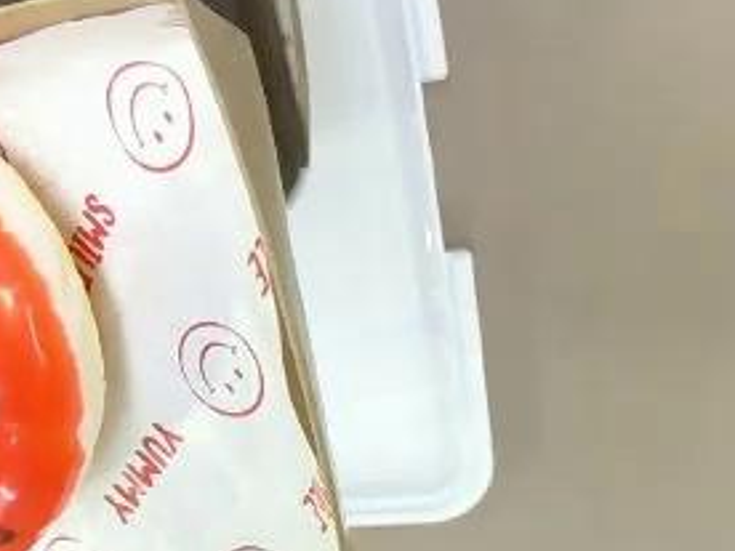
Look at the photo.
Operator: For the spot at (166, 81) and the spot at (699, 97), which is farther from the camera?
[A] the spot at (699, 97) [B] the spot at (166, 81)
Robot: [A] the spot at (699, 97)
Operator: In this picture, how far from the camera is the spot at (424, 347)?
[A] 884 millimeters [B] 1341 millimeters [C] 583 millimeters
Robot: [C] 583 millimeters
Operator: Judging from the image, how far is the spot at (424, 347) from the spot at (549, 118)?
[A] 104 millimeters [B] 156 millimeters
Robot: [B] 156 millimeters
Operator: At what distance from the camera does the spot at (408, 174) appear?
[A] 545 millimeters [B] 303 millimeters
Robot: [A] 545 millimeters
Operator: The spot at (352, 368) closer than 830 millimeters to the lens?
[A] No [B] Yes
Robot: [B] Yes
Operator: Work out how far the spot at (549, 118) is from the camera's viewpoint.
[A] 1200 millimeters [B] 535 millimeters [C] 801 millimeters
Robot: [B] 535 millimeters
Operator: So how far away from us is the spot at (363, 366) in this picture?
[A] 894 millimeters [B] 592 millimeters
Robot: [B] 592 millimeters
